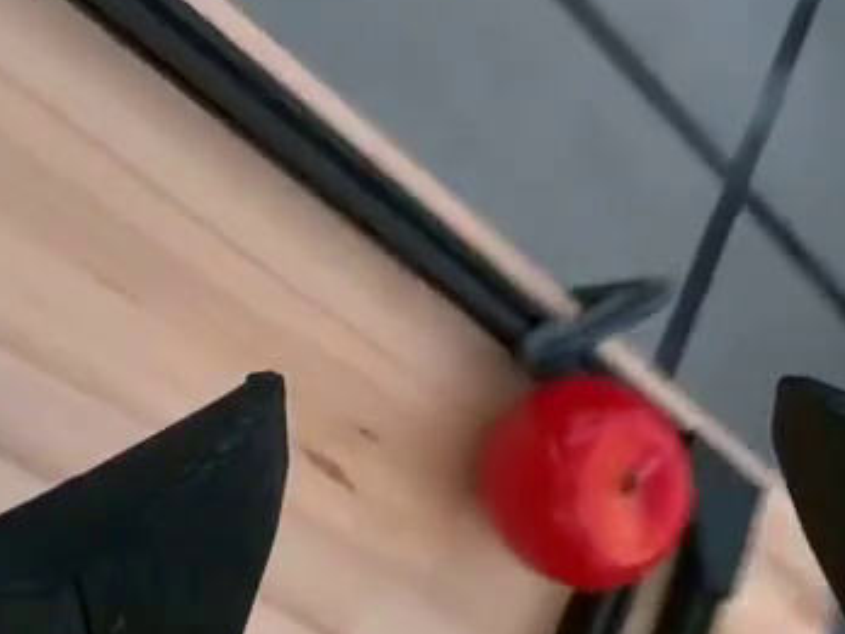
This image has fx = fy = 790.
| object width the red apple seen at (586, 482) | 0.081 m |
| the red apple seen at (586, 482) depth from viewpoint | 0.289 m |
